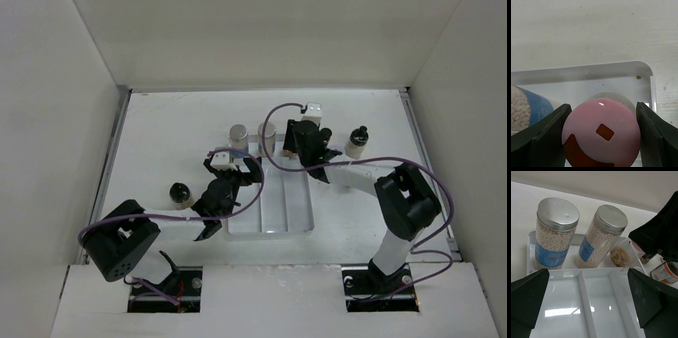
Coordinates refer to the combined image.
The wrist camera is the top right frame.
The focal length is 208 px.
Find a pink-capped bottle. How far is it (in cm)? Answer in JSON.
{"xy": [601, 138], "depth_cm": 11.1}
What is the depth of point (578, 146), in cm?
11.4
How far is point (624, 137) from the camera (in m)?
0.111
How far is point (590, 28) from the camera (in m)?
0.286
